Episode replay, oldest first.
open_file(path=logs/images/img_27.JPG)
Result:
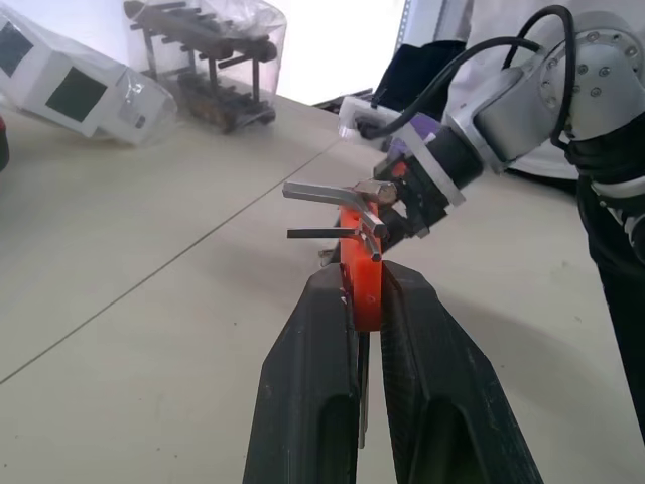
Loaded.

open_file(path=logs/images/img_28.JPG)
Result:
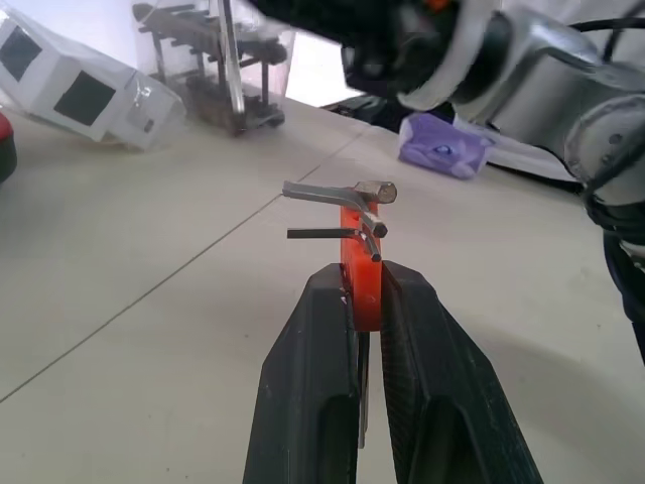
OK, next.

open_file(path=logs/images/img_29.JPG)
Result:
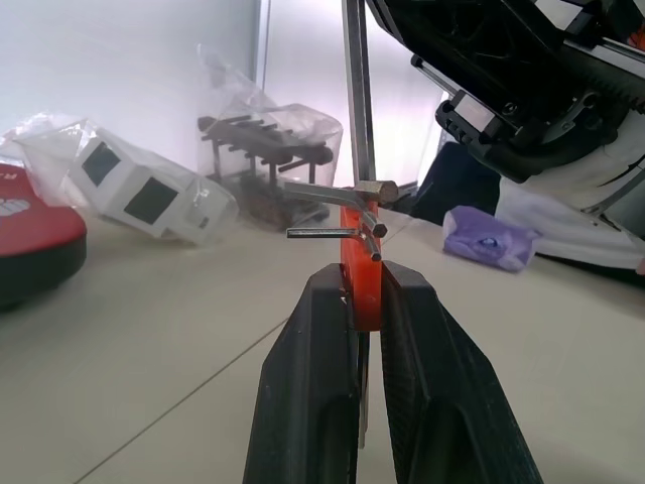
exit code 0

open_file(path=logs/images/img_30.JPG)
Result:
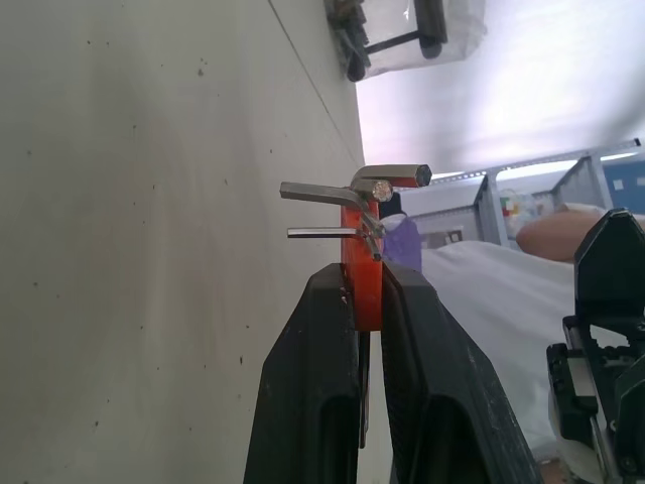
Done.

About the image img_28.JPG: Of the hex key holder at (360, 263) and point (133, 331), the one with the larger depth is point (133, 331).
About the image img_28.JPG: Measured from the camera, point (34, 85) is 36 centimetres away.
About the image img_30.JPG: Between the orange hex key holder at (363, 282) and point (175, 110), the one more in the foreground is the orange hex key holder at (363, 282).
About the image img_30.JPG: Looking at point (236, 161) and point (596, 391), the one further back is point (596, 391).
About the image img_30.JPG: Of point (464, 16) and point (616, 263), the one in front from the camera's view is point (616, 263).
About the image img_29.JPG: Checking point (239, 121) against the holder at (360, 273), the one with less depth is the holder at (360, 273).
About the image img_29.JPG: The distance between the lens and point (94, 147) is 41 centimetres.
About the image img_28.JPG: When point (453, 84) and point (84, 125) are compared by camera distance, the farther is point (84, 125).
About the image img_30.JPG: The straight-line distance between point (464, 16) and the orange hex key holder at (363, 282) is 50 centimetres.
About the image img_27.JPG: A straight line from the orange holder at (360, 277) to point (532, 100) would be 23 centimetres long.
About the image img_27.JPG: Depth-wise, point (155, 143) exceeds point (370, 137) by 21 centimetres.
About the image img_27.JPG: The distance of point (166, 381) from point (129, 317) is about 6 centimetres.
